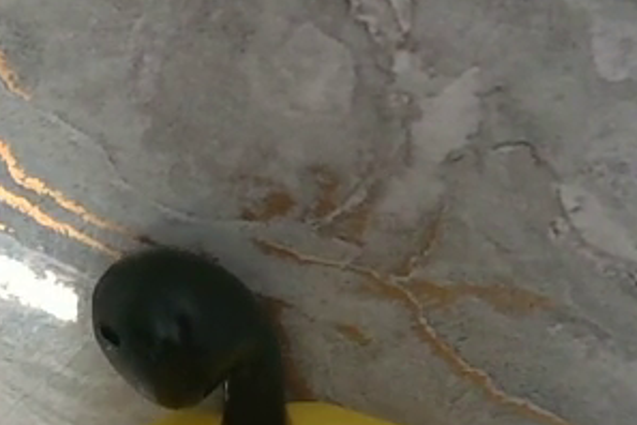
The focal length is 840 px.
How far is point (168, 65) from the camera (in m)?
0.083
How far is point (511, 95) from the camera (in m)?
0.082
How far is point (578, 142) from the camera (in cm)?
8.2
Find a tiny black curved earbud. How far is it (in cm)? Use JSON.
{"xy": [183, 329], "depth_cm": 8.2}
